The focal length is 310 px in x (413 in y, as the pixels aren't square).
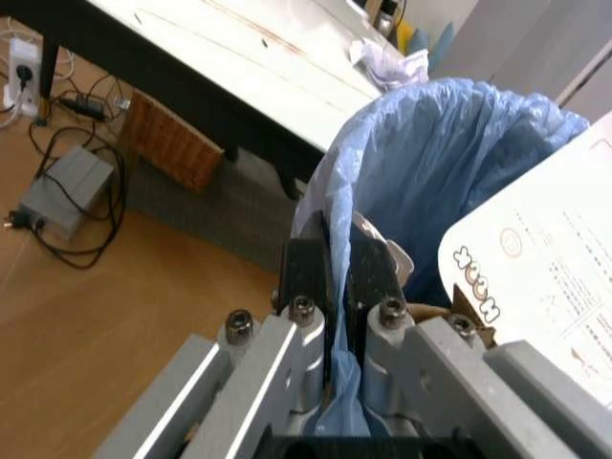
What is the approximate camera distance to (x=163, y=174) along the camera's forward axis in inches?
42.98

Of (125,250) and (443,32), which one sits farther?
(443,32)

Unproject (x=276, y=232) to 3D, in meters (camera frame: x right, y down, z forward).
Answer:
(-0.110, -0.001, 1.314)

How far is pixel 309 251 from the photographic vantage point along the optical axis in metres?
0.112

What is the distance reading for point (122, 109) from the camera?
125.3 cm

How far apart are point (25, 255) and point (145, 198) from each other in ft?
1.145

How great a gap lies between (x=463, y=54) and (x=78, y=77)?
1.894 meters

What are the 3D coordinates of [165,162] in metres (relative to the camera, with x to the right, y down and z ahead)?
(-0.470, -0.184, 1.064)

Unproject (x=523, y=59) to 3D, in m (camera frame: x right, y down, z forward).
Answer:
(1.011, -0.597, 1.405)

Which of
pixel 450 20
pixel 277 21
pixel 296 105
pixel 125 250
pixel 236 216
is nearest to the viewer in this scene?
pixel 296 105

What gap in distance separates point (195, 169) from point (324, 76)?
0.744 metres

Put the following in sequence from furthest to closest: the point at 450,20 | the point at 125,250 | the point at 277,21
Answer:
1. the point at 450,20
2. the point at 125,250
3. the point at 277,21

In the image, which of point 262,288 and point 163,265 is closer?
point 163,265

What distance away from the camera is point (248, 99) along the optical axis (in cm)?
29.9

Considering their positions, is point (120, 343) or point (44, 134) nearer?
point (120, 343)

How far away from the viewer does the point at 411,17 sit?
2508 millimetres

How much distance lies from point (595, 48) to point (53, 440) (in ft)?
6.201

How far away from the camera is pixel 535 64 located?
4.404ft

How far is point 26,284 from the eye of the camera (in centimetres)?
79.5

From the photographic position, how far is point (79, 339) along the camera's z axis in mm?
800

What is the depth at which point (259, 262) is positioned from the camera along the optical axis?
1275 millimetres

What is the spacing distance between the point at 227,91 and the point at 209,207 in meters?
0.926

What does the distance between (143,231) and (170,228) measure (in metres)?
0.093
